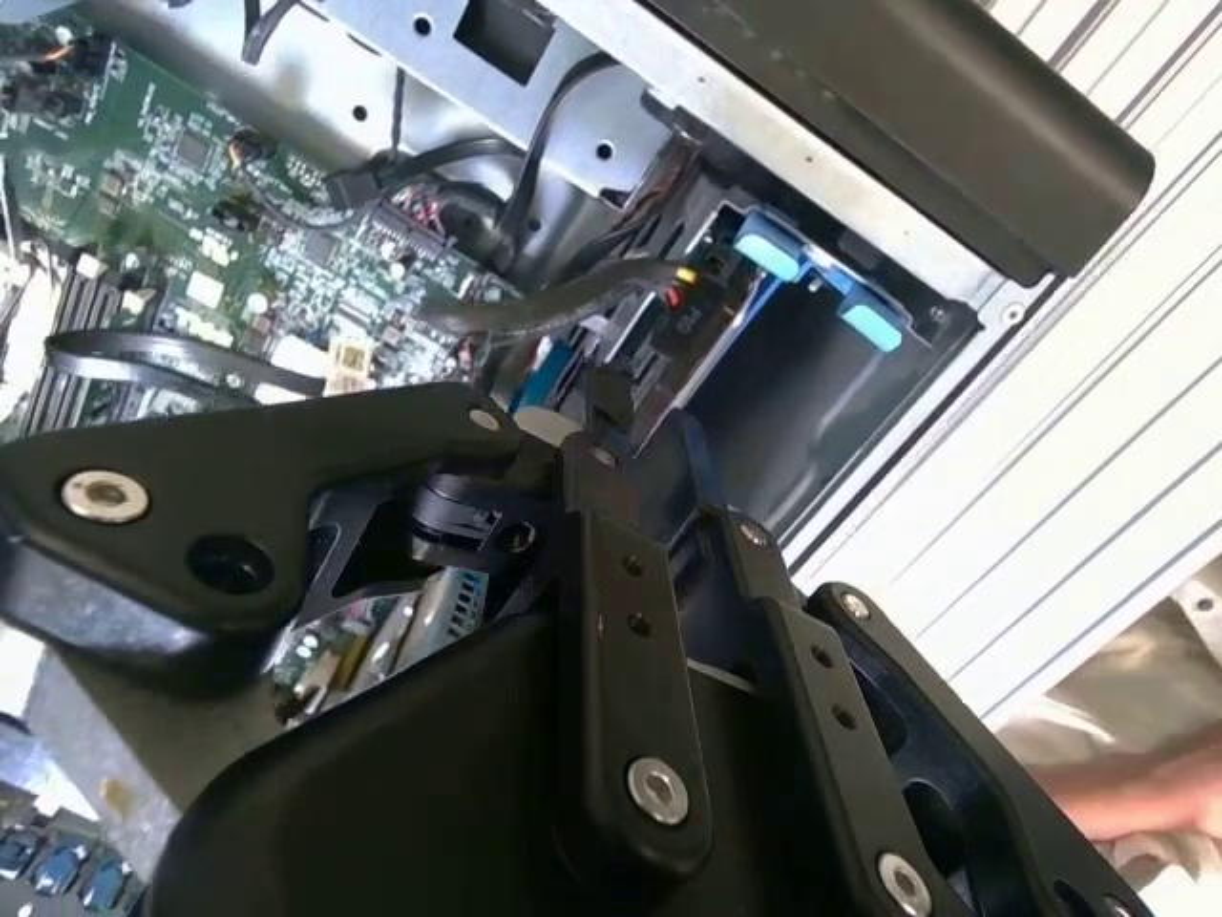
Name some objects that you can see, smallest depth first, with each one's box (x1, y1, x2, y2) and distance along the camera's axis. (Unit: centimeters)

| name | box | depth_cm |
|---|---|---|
| open metal computer chassis | [6, 0, 1151, 867] | 15.6 |
| black cable | [414, 258, 684, 338] | 16.0 |
| blue plastic latch | [733, 210, 806, 283] | 17.6 |
| blue plastic latch | [836, 283, 905, 353] | 18.3 |
| black cable | [46, 329, 325, 403] | 20.2 |
| black cable | [498, 52, 619, 241] | 23.9 |
| black cable | [556, 212, 655, 283] | 24.0 |
| blue plastic latch | [512, 342, 575, 411] | 25.6 |
| black cable connector | [323, 170, 386, 210] | 28.3 |
| black cable | [325, 138, 523, 210] | 28.6 |
| black cable | [227, 139, 365, 231] | 28.7 |
| black cable | [430, 178, 504, 220] | 30.0 |
| green circuit board | [0, 42, 514, 384] | 30.5 |

